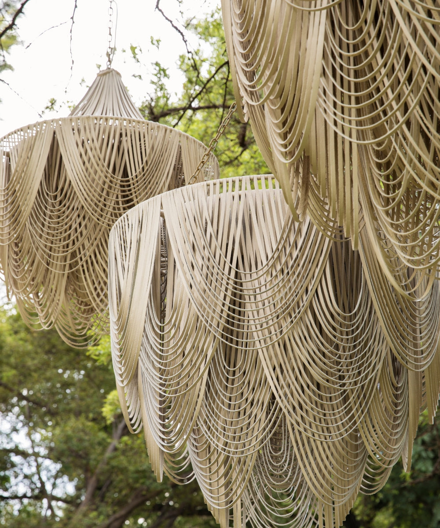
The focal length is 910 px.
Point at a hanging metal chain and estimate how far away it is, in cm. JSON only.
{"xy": [214, 141], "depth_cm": 263.7}
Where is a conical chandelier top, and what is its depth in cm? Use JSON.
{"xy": [107, 97], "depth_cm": 314.2}
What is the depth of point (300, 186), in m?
2.04
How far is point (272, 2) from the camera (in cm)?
193.3
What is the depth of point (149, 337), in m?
2.40
